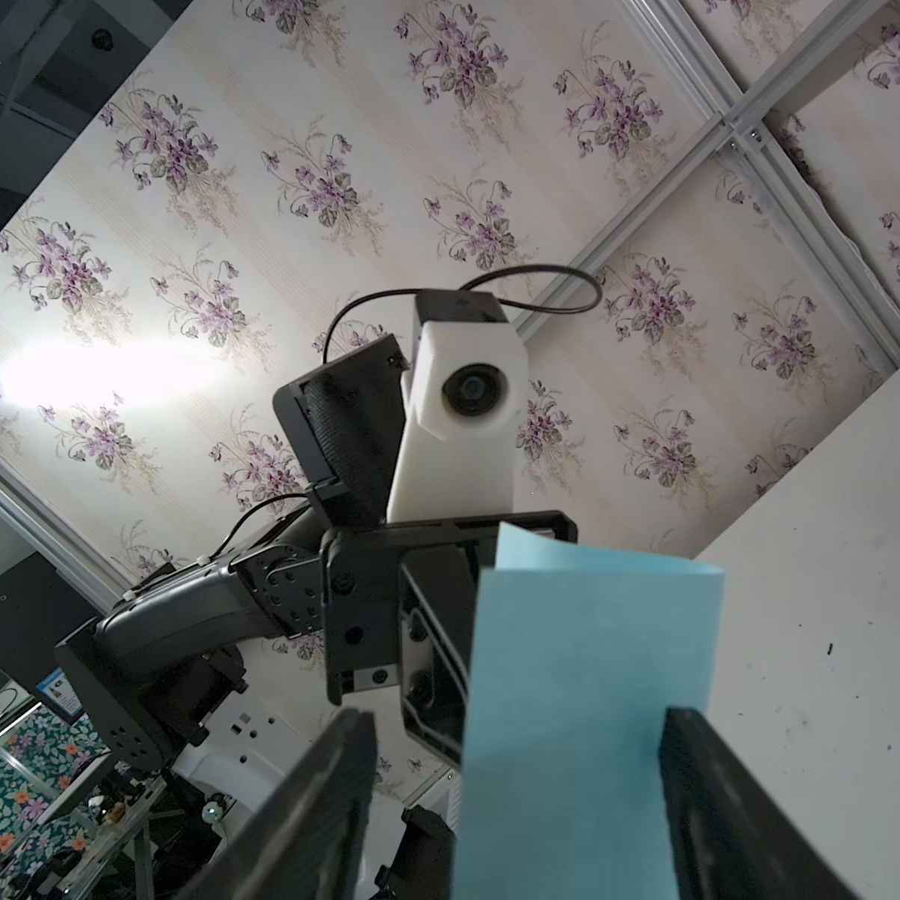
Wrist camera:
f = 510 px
In the hand cam, gripper up or down to aim squarely at the paper seen at x=586, y=685? Use a full sentence.
=> In image space, the end effector points at the paper seen at x=586, y=685 after moving up.
quick check: the paper seen at x=586, y=685 left or right of the tool tip
Use a full sentence.
=> Measured against the claw, the paper seen at x=586, y=685 lies right.
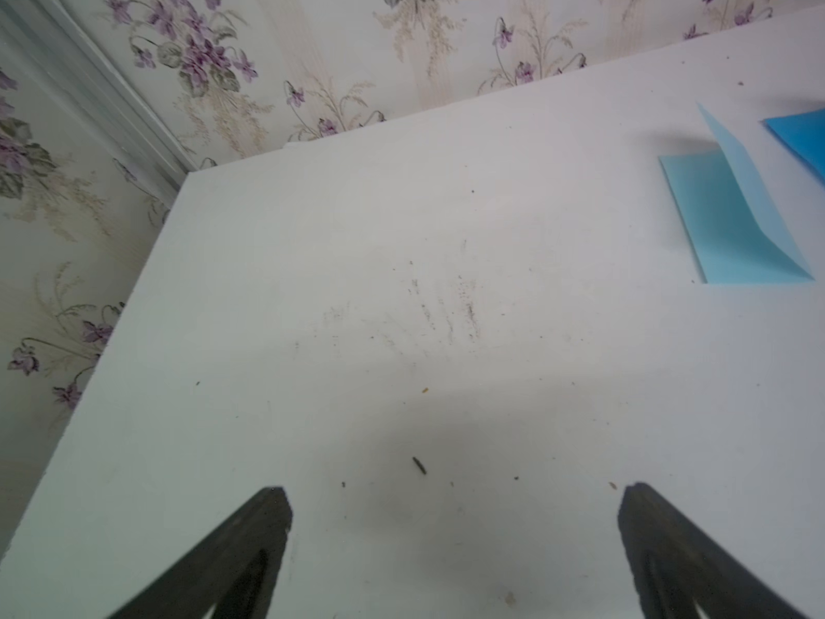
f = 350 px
In the hand cam, gripper up or down to aim squarely at the pale paper seen at x=729, y=222? Use a full sentence.
=> In image space, the end effector points at the pale paper seen at x=729, y=222 after moving up.
quick check: the pale paper seen at x=729, y=222 left or right of the tool tip
Use a full sentence.
=> Measured against the claw, the pale paper seen at x=729, y=222 lies right.
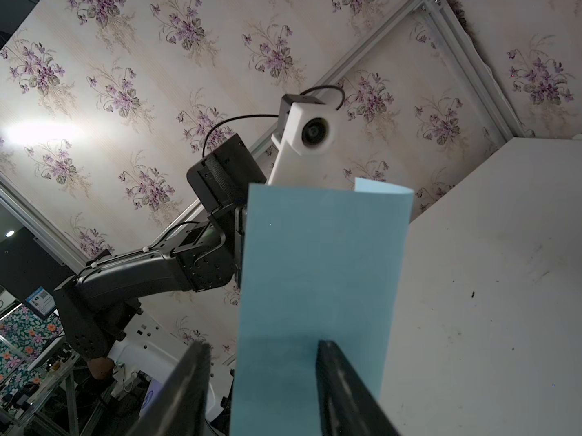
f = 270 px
In the hand cam, gripper up or down to aim squarely at the paper seen at x=317, y=287? Use a full sentence.
=> In image space, the end effector points at the paper seen at x=317, y=287 after moving up.
quick check: the paper seen at x=317, y=287 left or right of the tool tip
Use a full sentence.
=> Measured against the claw, the paper seen at x=317, y=287 lies right.
